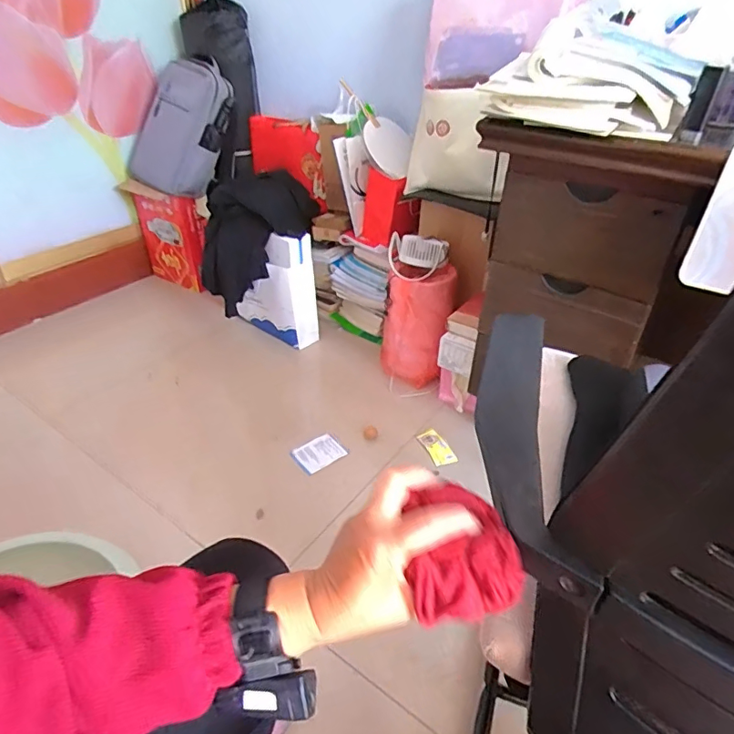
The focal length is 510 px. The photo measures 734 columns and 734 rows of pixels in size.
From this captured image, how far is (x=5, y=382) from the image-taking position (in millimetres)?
1304

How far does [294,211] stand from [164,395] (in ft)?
1.988

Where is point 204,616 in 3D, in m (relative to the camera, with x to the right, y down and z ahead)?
(-0.114, 0.174, 0.354)

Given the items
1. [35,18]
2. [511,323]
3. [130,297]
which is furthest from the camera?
[130,297]

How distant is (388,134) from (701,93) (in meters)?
0.770

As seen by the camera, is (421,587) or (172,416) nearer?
(421,587)

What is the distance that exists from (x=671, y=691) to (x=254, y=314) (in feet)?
4.283

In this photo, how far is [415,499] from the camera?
1.263 feet

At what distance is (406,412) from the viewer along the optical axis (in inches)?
52.09

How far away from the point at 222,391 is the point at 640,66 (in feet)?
3.800

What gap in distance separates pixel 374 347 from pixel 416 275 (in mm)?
275

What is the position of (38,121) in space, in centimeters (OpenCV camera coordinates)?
(-77.9, -58.3, 120.0)

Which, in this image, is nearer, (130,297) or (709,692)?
(709,692)

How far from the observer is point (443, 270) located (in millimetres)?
1254

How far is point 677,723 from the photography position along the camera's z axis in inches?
12.96

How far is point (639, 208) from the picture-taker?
794mm

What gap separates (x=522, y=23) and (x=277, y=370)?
40.30 inches

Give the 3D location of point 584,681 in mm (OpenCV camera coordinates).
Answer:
(158, 229, 368)

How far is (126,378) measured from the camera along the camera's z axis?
54.08 inches

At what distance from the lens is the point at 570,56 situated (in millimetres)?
747

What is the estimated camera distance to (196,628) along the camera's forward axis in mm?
347

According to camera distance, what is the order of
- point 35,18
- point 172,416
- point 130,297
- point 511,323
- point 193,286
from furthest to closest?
point 193,286, point 130,297, point 172,416, point 35,18, point 511,323
